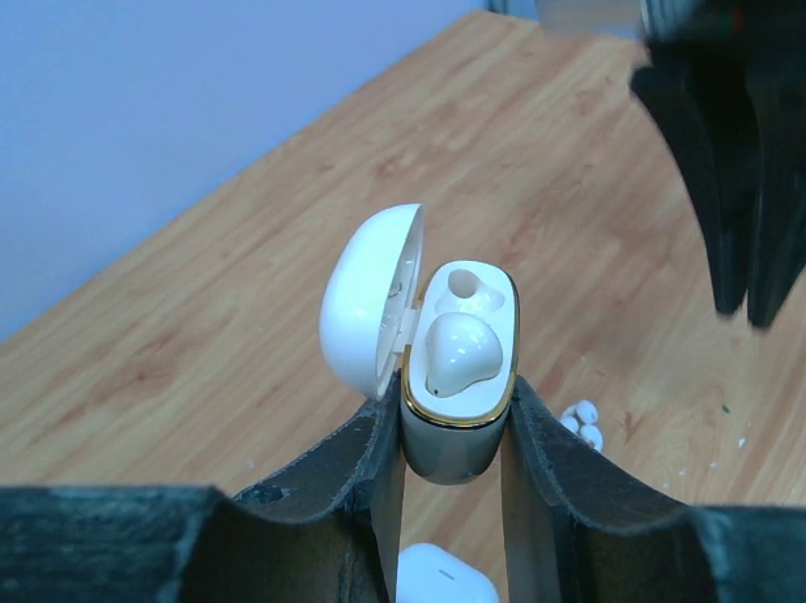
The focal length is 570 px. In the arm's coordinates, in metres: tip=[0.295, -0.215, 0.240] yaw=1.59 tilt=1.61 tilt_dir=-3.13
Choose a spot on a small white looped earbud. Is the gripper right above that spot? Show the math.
Small white looped earbud: at (461, 340)
Where the gripper would land: (456, 384)
Error right in the picture ≈ 0.008 m
Error up in the picture ≈ -0.018 m, ignoring height (the point only appears above the landing spot because of the viewpoint)
Picture right, in the arm's axes = (cos(yaw), sin(yaw)) = (cos(1.59), sin(1.59)) = (-0.019, 1.000)
Picture up, in the arm's axes = (-sin(yaw), cos(yaw)) = (-1.000, -0.019)
Move = error right × picture right + error up × picture up = 0.008 × (-0.019, 1.000) + (-0.018) × (-1.000, -0.019) = (0.018, 0.008) m
New position = tip + move = (0.295, -0.215) + (0.018, 0.008) = (0.313, -0.207) m
Distance to move = √(0.018² + 0.008²) = 0.01970 m
Lined up (within 0.02 m)? 0.01970 < 0.02, so yes
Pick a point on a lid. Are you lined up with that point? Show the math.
Lid: at (372, 281)
Where the gripper would land: (456, 384)
Error right in the picture ≈ -0.008 m
Error up in the picture ≈ -0.011 m, ignoring height (the point only appears above the landing spot because of the viewpoint)
Picture right, in the arm's axes = (cos(yaw), sin(yaw)) = (cos(1.59), sin(1.59)) = (-0.019, 1.000)
Picture up, in the arm's axes = (-sin(yaw), cos(yaw)) = (-1.000, -0.019)
Move = error right × picture right + error up × picture up = -0.008 × (-0.019, 1.000) + (-0.011) × (-1.000, -0.019) = (0.011, -0.008) m
New position = tip + move = (0.295, -0.215) + (0.011, -0.008) = (0.306, -0.223) m
Distance to move = √(0.011² + (-0.008)²) = 0.014 m
Lined up (within 0.02 m)? 0.014 < 0.02, so yes
